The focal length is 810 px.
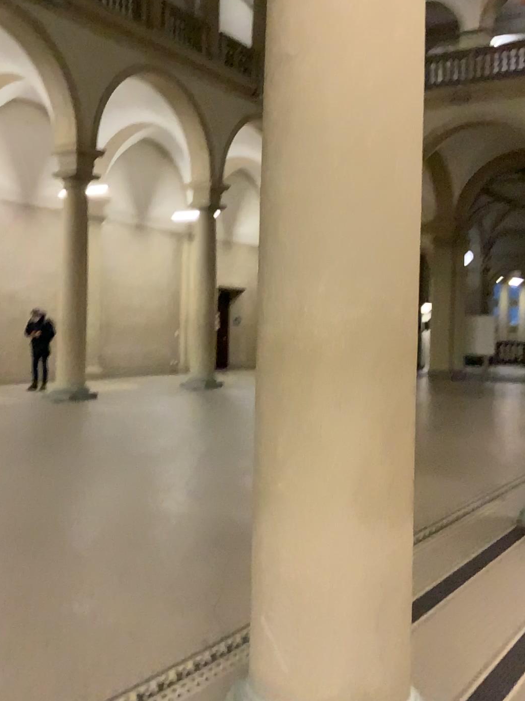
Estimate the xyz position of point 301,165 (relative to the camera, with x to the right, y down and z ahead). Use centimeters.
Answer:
(12, -58, 252)

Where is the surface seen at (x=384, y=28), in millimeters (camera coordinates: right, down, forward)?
(379, -998, 2491)

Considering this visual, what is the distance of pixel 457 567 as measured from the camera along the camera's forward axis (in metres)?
4.94

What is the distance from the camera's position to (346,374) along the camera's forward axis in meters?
2.50

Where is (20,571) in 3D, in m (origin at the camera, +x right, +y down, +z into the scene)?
(-1.34, 1.22, 4.46)

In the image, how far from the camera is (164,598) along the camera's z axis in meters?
4.19

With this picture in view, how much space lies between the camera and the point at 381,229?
2517mm

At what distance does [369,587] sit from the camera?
2550mm

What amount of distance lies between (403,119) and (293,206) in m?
0.44

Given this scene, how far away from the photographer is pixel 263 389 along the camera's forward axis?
261cm

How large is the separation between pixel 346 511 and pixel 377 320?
0.59 m

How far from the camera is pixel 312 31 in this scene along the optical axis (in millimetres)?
2505

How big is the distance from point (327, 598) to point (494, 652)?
5.19 feet

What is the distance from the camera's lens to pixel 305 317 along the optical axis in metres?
2.51

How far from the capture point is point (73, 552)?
481 centimetres
